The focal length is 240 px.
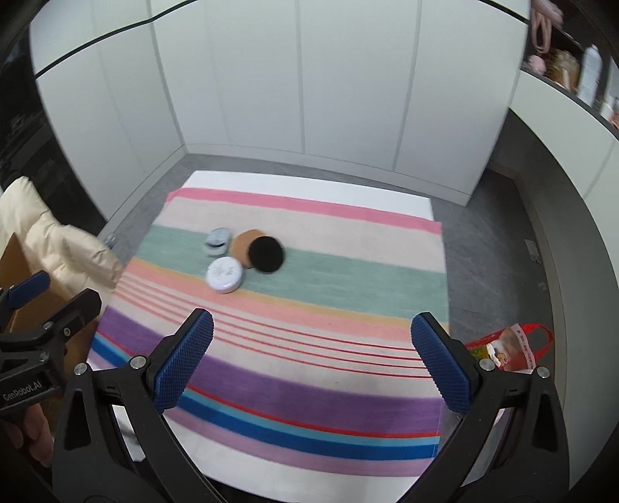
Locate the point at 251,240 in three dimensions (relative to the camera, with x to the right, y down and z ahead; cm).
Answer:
(-9.3, -0.6, 36.7)

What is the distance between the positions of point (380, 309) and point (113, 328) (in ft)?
1.426

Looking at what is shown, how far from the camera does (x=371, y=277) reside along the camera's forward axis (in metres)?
0.342

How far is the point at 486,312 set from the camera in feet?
2.393

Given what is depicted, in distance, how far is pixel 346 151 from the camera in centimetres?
111.1

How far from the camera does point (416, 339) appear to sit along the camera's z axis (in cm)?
10.1

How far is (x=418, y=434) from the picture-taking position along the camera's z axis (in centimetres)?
19.9

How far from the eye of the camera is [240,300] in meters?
0.323

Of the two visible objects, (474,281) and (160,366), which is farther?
(474,281)

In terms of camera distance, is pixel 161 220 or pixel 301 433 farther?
pixel 161 220

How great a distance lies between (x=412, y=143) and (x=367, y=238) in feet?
2.655

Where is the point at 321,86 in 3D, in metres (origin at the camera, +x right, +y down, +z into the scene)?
(0.049, -0.683, 0.875)

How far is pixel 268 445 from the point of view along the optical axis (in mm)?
203

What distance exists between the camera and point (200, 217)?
42.4 centimetres

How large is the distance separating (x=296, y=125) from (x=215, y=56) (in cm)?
58.5

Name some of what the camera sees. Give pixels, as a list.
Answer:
- red bag [506,348]

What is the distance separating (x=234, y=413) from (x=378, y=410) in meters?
0.175

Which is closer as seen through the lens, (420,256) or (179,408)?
(179,408)
